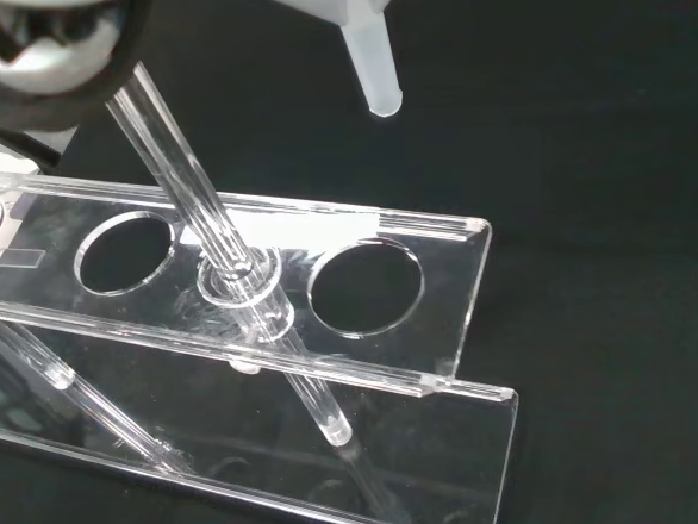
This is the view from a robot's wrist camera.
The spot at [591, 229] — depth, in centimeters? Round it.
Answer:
48 cm
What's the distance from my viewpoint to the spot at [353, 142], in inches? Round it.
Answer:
23 in
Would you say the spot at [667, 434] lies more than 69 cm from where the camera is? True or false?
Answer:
false
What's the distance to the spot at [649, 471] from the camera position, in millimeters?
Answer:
383 mm
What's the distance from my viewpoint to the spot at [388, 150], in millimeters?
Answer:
576 mm
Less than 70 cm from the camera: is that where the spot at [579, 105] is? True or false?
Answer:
true
